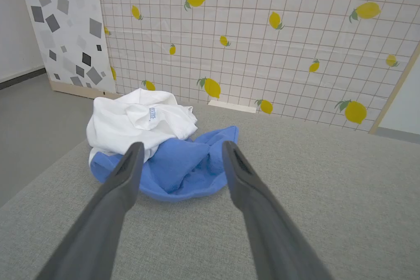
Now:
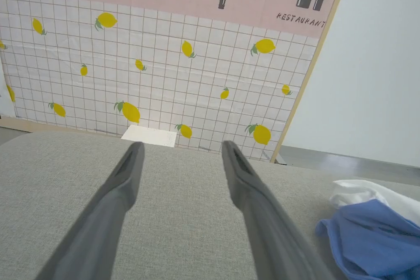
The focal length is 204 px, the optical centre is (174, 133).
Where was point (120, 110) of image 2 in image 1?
[202, 86]
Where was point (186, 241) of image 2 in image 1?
[287, 179]
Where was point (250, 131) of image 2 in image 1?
[341, 108]
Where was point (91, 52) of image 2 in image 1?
[179, 32]
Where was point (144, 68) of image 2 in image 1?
[228, 44]
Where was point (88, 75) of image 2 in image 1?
[175, 54]
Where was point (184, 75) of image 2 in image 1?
[269, 48]
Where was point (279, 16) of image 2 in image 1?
out of view
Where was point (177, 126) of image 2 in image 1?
[257, 102]
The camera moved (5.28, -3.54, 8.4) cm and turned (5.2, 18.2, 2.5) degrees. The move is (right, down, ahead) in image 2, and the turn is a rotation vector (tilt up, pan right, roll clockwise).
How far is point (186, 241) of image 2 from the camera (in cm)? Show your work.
Match in image 1: (287, 179)
Lens distortion: small
With the camera's turn undone = (287, 179) rotated by (-5.2, -18.2, -2.5) degrees = (216, 189)
Parallax in y = 189 − 241 = -52 px
Pixels from centre = 189 − 133 = 56 px
Depth = (focal length × move down − pixels from centre × move ahead) / parallax = (204 × (-3.54) − 56 × 8.4) / (-52) = (-722.16 − 470.4) / (-52) = -1192.56 / (-52) = 22.9 cm
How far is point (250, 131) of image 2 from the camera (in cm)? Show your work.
Match in image 1: (341, 108)
Lens distortion: too large to triangulate
Depth by eye ≈ 90.8 cm
